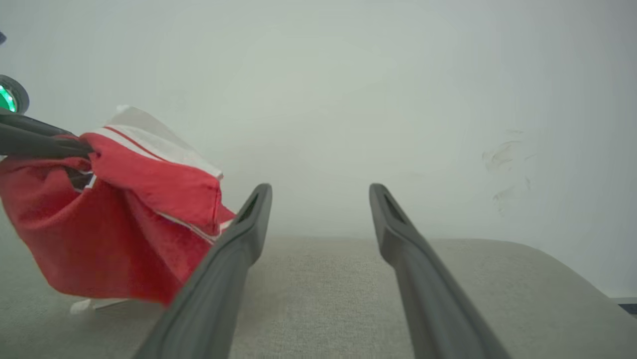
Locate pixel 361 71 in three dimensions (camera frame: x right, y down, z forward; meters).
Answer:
(0.095, -0.227, 0.517)

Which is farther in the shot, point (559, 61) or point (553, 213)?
point (553, 213)

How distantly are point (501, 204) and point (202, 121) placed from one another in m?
0.749

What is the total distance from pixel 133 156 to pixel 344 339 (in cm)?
26.2

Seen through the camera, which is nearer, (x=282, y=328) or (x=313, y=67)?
(x=282, y=328)

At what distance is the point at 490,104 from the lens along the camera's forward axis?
51.0 cm

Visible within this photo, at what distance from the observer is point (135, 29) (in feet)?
1.768

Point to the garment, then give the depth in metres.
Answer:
(125, 215), 0.208 metres

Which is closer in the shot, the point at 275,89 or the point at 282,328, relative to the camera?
the point at 282,328

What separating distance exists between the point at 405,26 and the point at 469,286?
18.97 inches

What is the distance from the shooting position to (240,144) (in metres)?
0.592

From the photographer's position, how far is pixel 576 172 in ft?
1.743

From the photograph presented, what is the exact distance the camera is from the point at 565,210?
559mm

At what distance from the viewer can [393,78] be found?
515 mm

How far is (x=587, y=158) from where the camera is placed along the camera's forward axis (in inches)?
20.45

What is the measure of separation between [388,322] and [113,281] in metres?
0.276

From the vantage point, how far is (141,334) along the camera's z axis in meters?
0.253

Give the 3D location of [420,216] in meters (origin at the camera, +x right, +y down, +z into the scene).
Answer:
(0.258, 0.098, 0.599)

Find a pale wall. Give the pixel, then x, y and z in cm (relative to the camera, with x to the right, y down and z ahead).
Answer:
(348, 100), at (7.0, -17.0, 53.7)
